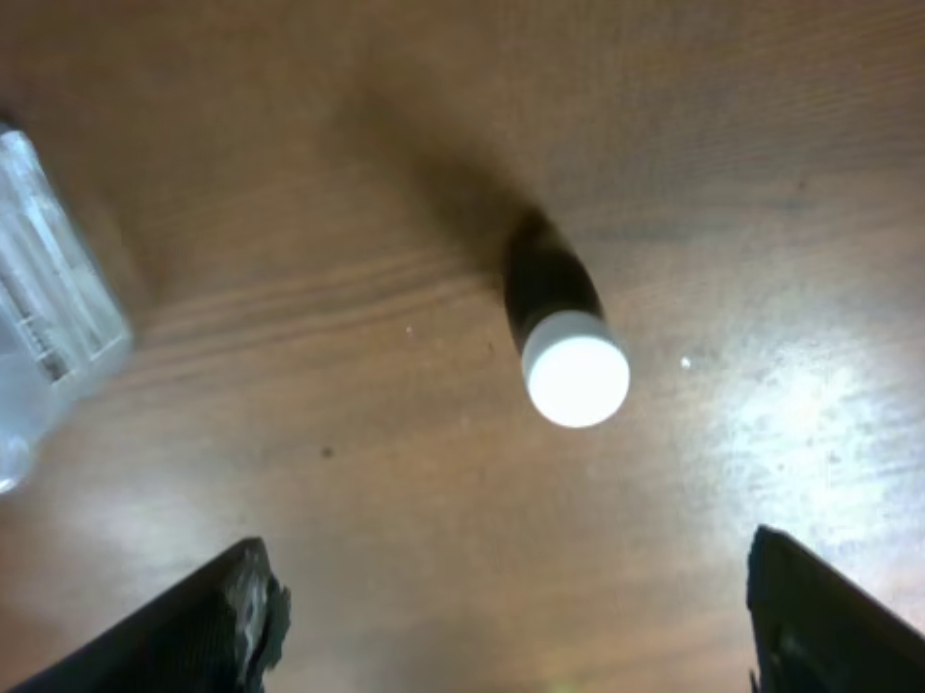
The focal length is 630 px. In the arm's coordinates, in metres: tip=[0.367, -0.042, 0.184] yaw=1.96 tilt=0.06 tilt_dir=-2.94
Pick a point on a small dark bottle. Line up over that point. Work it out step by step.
Small dark bottle: pixel (563, 345)
Going straight down, the gripper lands at: (483, 263)
Error right in the picture ≈ 0.022 m
Error up in the picture ≈ 0.003 m
Picture right, in the arm's axes = (cos(yaw), sin(yaw)) = (cos(1.96), sin(1.96)) = (-0.379, 0.925)
Picture up, in the arm's axes = (-sin(yaw), cos(yaw)) = (-0.925, -0.379)
Move = error right × picture right + error up × picture up = 0.022 × (-0.379, 0.925) + 0.003 × (-0.925, -0.379) = (-0.011, 0.019) m
New position = tip + move = (0.367, -0.042) + (-0.011, 0.019) = (0.356, -0.023) m
Length of the move = √((-0.011)² + 0.019²) = 0.022 m
Lined up before moving (within 0.02 m)? 0.022 ≥ 0.02, so no
